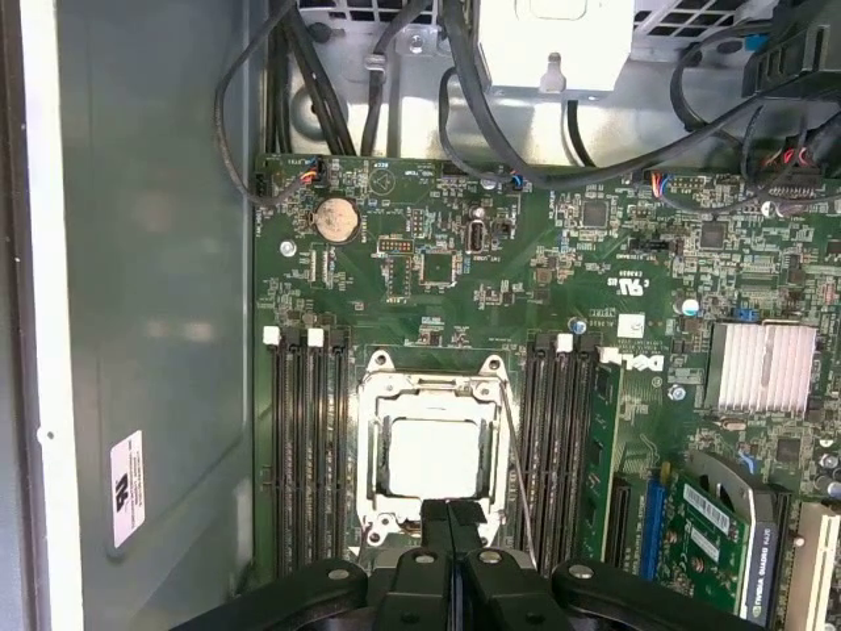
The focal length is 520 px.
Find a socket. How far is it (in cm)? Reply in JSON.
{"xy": [371, 396], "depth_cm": 25.9}
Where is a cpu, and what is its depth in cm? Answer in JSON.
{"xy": [440, 455], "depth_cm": 25.8}
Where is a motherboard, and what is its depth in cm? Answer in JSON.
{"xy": [396, 303], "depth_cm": 25.7}
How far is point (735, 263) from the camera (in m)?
0.254
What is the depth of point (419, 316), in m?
0.258
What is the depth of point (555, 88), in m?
0.166
